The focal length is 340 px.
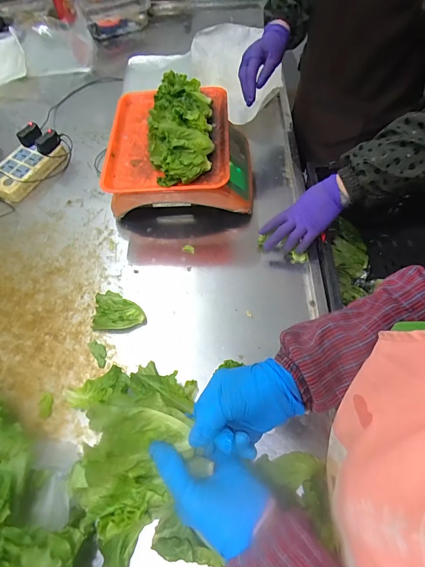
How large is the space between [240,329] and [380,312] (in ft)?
0.90

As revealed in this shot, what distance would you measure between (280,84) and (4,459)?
0.91m

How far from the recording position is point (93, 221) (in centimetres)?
72.4

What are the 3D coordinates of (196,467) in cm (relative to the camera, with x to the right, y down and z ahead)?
(-1.6, 19.3, 35.2)

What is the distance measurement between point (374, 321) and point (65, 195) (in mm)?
696

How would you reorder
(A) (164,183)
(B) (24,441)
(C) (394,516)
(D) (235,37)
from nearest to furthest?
(C) (394,516)
(B) (24,441)
(A) (164,183)
(D) (235,37)

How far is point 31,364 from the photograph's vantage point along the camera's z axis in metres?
0.57

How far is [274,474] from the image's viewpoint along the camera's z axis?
44.9 centimetres

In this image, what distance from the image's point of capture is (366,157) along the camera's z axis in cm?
52.4

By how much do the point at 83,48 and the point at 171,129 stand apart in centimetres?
77.3

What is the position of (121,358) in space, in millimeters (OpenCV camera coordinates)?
(-154, 127, 565)

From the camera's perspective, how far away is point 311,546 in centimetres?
28.8

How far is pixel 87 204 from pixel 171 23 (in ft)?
2.56

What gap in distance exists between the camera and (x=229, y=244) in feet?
2.50

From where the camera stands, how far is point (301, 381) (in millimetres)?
333

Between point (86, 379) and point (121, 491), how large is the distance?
0.808ft

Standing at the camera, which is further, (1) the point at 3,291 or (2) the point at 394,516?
(1) the point at 3,291

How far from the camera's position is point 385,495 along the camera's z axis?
21.0 cm

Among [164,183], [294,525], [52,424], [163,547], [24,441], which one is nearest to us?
[294,525]

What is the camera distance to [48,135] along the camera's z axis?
0.78 m

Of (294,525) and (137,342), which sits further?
(137,342)

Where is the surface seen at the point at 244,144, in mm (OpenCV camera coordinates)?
(71, -309, 745)

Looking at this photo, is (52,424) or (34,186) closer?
(52,424)
